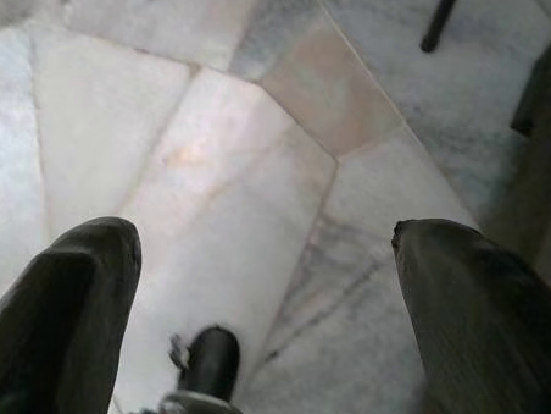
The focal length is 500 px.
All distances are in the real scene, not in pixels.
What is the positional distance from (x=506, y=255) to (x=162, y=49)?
0.663m

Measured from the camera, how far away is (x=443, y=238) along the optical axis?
8.8 centimetres

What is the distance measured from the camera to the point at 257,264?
25.98 inches

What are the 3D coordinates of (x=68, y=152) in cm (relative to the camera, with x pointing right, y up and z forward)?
(-27.9, 7.4, 64.4)

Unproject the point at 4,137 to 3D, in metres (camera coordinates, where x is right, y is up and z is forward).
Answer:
(-0.365, 0.093, 0.635)

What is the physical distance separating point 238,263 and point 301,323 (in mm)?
115

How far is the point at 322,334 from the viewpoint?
2.162 ft

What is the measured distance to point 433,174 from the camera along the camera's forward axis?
2.293 ft

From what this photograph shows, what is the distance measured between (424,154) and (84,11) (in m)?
0.514

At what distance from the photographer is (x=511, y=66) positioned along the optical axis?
2.385ft

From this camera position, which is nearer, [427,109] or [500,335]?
[500,335]

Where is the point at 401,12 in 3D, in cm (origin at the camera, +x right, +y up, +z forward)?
(18.0, 27.9, 71.3)

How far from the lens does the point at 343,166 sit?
68.6cm

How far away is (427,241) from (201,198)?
585mm

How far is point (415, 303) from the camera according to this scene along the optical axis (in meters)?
0.097

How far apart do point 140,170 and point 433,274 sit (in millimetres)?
608

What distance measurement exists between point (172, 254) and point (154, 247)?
26 mm

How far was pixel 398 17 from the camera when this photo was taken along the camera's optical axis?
2.336ft

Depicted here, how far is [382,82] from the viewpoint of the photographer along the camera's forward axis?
70.2 cm

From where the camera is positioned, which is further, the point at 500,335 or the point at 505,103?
the point at 505,103

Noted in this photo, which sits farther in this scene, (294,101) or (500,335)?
(294,101)
